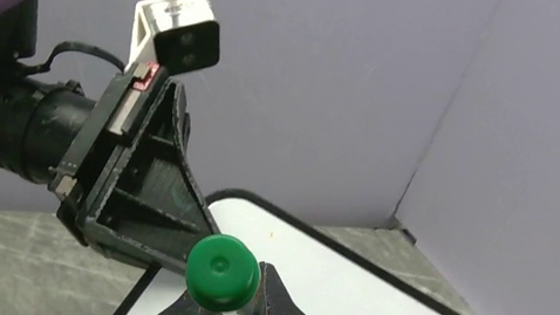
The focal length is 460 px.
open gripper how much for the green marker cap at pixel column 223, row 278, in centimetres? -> 1.1cm.
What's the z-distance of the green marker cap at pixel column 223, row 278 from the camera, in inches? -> 2.6in.
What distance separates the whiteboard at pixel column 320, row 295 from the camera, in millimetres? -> 248mm.
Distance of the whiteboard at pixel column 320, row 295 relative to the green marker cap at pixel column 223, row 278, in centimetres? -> 18.8cm.
